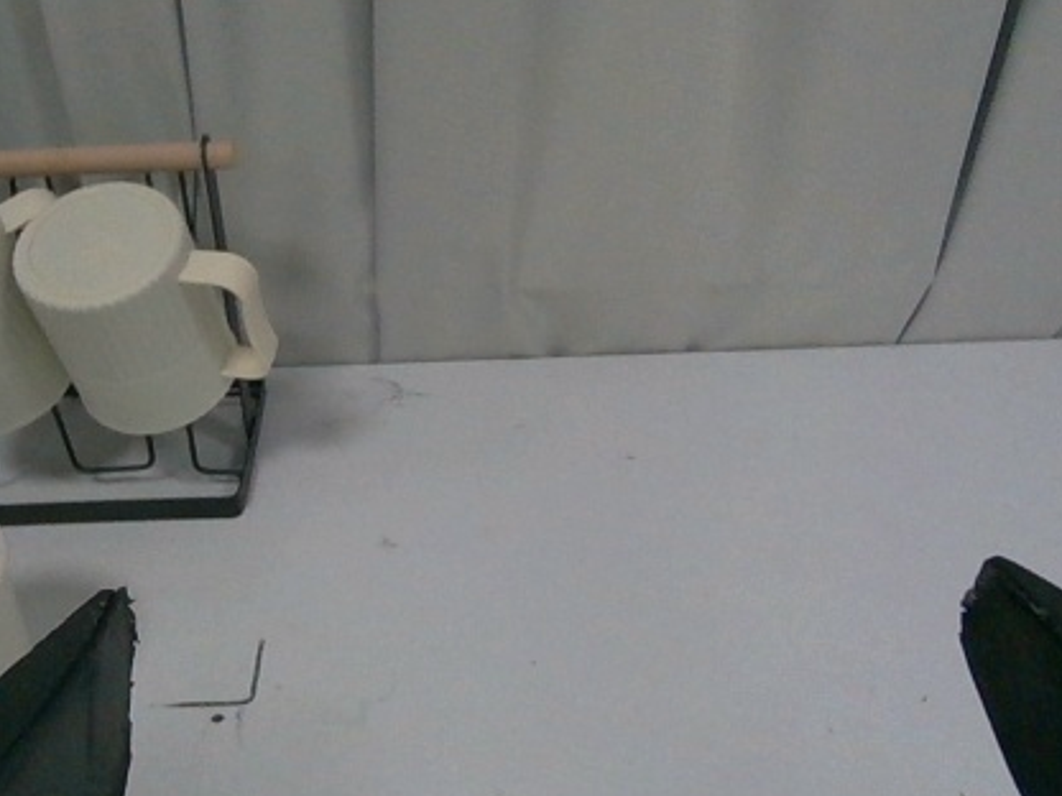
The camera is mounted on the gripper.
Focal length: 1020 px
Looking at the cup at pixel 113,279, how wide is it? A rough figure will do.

9cm

